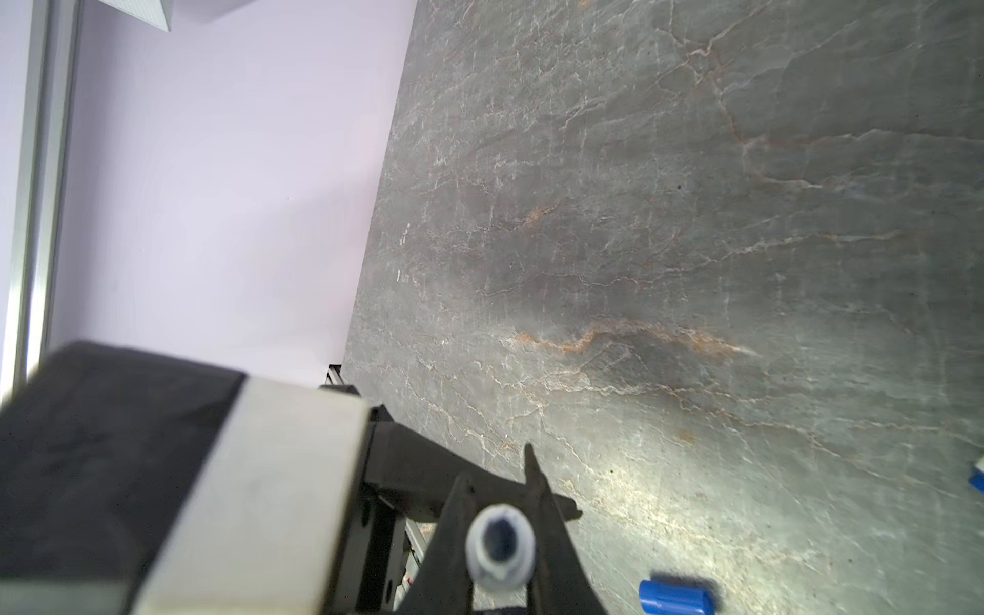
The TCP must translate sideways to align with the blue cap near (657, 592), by 8.6 centimeters right.
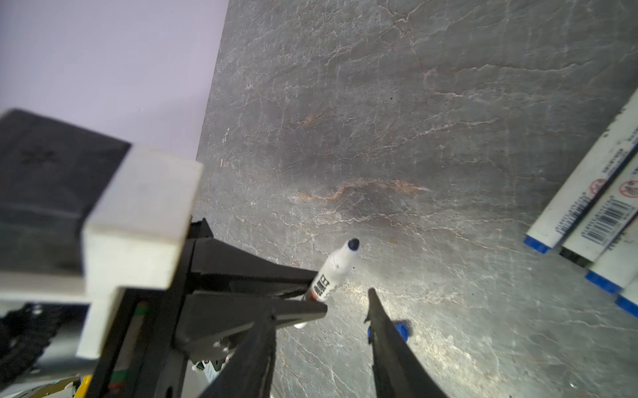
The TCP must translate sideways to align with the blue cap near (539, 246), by 13.8 centimeters right.
